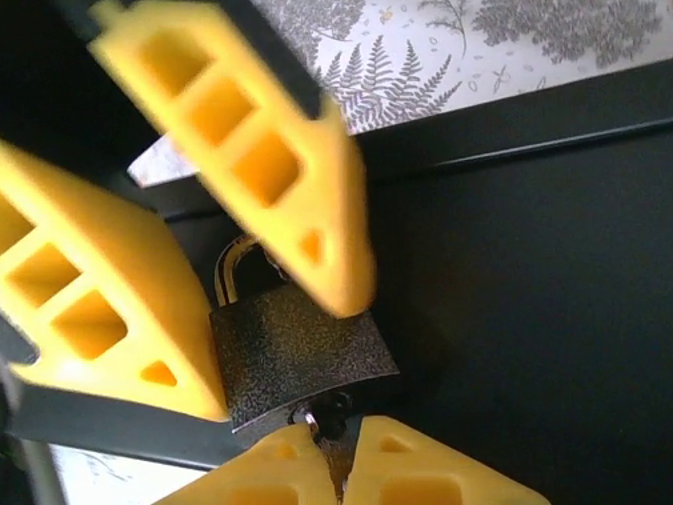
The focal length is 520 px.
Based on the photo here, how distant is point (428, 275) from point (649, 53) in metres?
0.268

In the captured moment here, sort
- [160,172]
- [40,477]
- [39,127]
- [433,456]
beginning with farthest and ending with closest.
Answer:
[160,172]
[40,477]
[39,127]
[433,456]

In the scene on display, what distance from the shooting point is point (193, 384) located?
93mm

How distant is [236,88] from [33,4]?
0.042 meters

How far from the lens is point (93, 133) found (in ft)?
0.421

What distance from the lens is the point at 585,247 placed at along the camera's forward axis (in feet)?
0.313

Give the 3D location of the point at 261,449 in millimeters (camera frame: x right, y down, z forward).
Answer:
(-12, 31, 80)

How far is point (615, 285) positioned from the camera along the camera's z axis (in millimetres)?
91

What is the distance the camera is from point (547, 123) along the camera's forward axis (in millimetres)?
106

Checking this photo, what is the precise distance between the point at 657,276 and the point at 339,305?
0.055 meters

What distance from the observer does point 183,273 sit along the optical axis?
122mm

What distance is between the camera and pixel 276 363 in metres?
0.096

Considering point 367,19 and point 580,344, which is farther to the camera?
point 367,19

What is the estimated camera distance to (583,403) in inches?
3.44

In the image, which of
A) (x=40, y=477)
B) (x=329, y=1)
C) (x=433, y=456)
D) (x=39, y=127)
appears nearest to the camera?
(x=433, y=456)

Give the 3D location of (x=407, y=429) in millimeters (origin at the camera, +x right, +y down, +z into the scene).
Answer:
(12, 29, 85)

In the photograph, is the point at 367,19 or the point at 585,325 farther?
the point at 367,19

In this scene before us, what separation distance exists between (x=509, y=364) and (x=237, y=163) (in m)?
0.060

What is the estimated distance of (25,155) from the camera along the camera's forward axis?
0.094 m

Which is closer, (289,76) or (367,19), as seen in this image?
(289,76)

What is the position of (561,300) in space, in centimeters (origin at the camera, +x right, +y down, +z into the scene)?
(4.1, 0.9, 9.5)

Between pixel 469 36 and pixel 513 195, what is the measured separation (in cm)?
30.2

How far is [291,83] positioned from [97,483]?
1.322ft
